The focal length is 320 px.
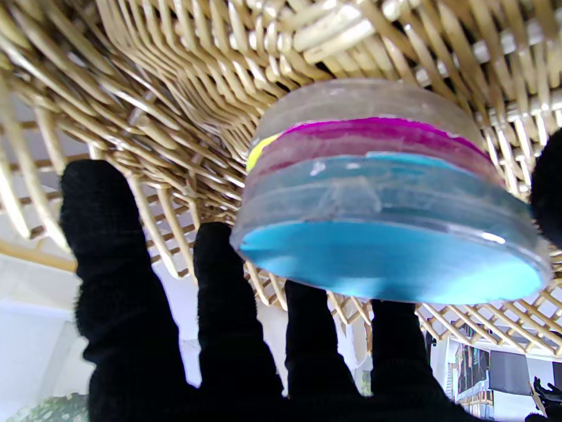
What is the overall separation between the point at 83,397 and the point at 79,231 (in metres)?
0.33

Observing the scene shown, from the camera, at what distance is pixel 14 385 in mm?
294

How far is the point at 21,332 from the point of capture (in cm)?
30.4

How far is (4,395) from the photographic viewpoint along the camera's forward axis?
0.945ft

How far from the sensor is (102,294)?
3.56 inches

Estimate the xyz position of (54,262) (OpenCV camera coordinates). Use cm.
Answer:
(-22.7, 5.2, 33.3)

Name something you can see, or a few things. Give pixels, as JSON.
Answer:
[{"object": "blue dish", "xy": [385, 258]}, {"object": "magenta dish", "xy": [374, 138]}, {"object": "yellow dish", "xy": [259, 153]}]

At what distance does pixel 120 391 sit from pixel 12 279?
30.5cm

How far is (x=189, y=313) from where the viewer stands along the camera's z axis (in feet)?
1.43

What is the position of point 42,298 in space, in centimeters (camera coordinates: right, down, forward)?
(-23.0, 8.5, 32.1)

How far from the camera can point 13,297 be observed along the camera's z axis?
0.30m

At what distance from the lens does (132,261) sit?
0.10m

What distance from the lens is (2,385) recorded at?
28.8cm
